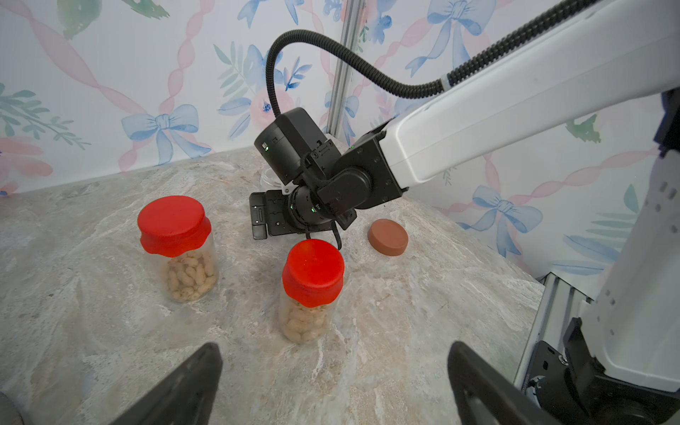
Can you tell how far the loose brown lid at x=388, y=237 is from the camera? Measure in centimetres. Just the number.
47.8

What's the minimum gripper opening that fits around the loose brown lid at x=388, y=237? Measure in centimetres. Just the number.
7.9

